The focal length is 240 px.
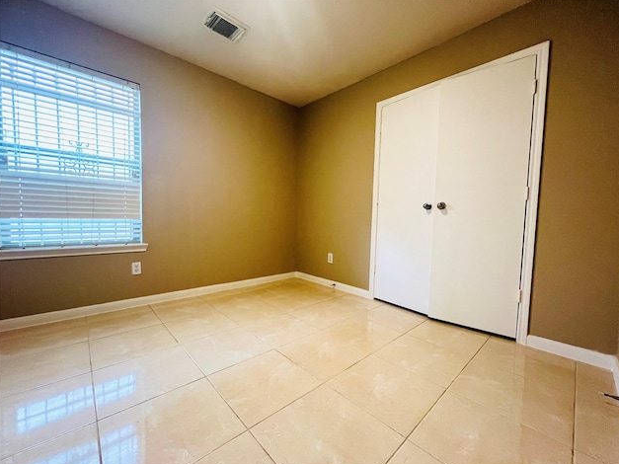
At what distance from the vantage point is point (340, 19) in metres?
1.86

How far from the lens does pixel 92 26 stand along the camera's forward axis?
78.0 inches

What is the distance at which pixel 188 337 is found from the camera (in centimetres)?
174

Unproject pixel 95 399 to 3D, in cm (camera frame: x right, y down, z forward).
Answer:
(-100, 78, 114)

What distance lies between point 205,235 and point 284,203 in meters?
1.16

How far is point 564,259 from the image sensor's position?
5.17ft

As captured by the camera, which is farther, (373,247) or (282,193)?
(282,193)

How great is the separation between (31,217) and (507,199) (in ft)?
11.5

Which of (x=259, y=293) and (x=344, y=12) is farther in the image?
(x=259, y=293)

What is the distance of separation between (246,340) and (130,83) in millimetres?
2411

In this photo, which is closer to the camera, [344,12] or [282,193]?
[344,12]

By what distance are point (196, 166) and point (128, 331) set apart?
163cm

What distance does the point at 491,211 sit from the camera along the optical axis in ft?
6.02

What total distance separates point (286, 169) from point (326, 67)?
1310mm

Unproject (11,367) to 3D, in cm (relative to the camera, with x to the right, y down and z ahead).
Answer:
(-162, 74, 133)

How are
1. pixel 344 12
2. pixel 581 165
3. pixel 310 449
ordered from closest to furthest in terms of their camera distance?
pixel 310 449 < pixel 581 165 < pixel 344 12

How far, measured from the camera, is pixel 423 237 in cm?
222

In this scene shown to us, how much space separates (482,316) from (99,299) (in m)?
3.15

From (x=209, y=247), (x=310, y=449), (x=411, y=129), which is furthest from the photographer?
(x=209, y=247)

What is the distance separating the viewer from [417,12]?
5.79 ft

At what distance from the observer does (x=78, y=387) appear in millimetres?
1212

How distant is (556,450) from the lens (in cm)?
92

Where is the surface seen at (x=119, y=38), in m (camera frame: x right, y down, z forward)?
(-1.62, -1.66, 2.11)
